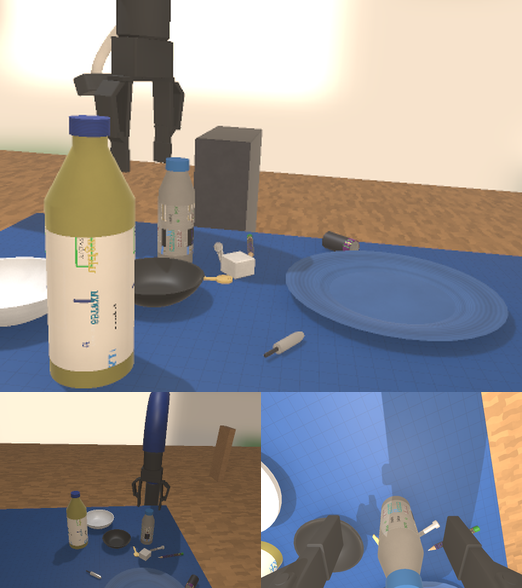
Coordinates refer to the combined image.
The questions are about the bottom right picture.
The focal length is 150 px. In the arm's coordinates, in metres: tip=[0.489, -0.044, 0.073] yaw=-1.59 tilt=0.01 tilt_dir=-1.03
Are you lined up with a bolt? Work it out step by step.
Bolt: at (429, 528)
Going straight down, the gripper lands at: (390, 479)
Error right in the image ~ 0.065 m
Error up in the image ~ -0.082 m
Image right, in the arm's axes = (cos(yaw), sin(yaw)) = (cos(-1.59), sin(-1.59)) = (-0.019, -1.000)
Image up, in the arm's axes = (-sin(yaw), cos(yaw)) = (1.000, -0.019)
Move = error right * image right + error up * image up = 0.065 * (-0.019, -1.000) + (-0.082) * (1.000, -0.019) = (-0.083, -0.063) m
Goal = tip + move = (0.489, -0.044) + (-0.083, -0.063) = (0.406, -0.107) m
Length of the move = sqrt((-0.083)**2 + (-0.063)**2) = 0.104 m
Lined up (within 0.02 m)? 0.104 >= 0.02, so no
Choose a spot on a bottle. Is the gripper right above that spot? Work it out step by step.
Bottle: at (399, 545)
Going straight down, the gripper lands at: (390, 479)
Error right in the image ~ 0.007 m
Error up in the image ~ -0.030 m
Image right, in the arm's axes = (cos(yaw), sin(yaw)) = (cos(-1.59), sin(-1.59)) = (-0.019, -1.000)
Image up, in the arm's axes = (-sin(yaw), cos(yaw)) = (1.000, -0.019)
Move = error right * image right + error up * image up = 0.007 * (-0.019, -1.000) + (-0.030) * (1.000, -0.019) = (-0.030, -0.006) m
Goal = tip + move = (0.489, -0.044) + (-0.030, -0.006) = (0.459, -0.050) m
Length of the move = sqrt((-0.030)**2 + (-0.006)**2) = 0.031 m
Lined up (within 0.02 m)? 0.031 >= 0.02, so no
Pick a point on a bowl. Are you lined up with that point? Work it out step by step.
Bowl: at (348, 549)
Going straight down, the gripper lands at: (390, 479)
Error right in the image ~ -0.073 m
Error up in the image ~ -0.126 m
Image right, in the arm's axes = (cos(yaw), sin(yaw)) = (cos(-1.59), sin(-1.59)) = (-0.019, -1.000)
Image up, in the arm's axes = (-sin(yaw), cos(yaw)) = (1.000, -0.019)
Move = error right * image right + error up * image up = -0.073 * (-0.019, -1.000) + (-0.126) * (1.000, -0.019) = (-0.125, 0.075) m
Goal = tip + move = (0.489, -0.044) + (-0.125, 0.075) = (0.364, 0.031) m
Length of the move = sqrt((-0.125)**2 + 0.075**2) = 0.146 m
Lined up (within 0.02 m)? 0.146 >= 0.02, so no
